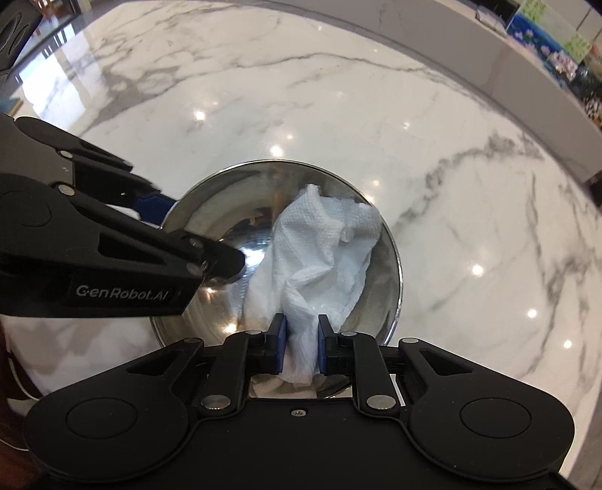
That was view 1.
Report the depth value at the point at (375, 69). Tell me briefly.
Estimated at 295mm.

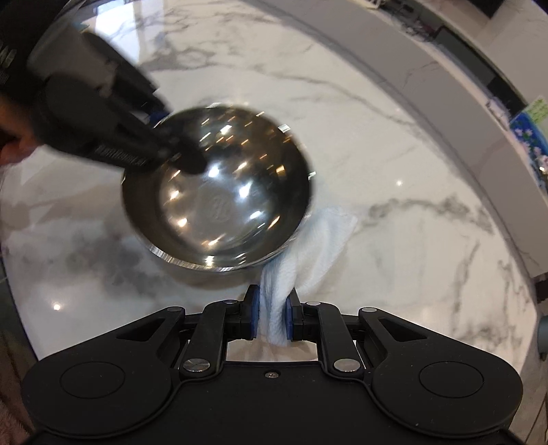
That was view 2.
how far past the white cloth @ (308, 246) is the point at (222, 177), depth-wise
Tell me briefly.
Depth difference is 28mm.

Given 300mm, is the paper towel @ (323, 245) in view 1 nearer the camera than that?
yes

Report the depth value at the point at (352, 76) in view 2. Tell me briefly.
Roughly 362mm.

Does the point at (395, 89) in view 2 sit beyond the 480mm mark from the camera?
yes

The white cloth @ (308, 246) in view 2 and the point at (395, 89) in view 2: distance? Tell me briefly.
I get 1367mm.

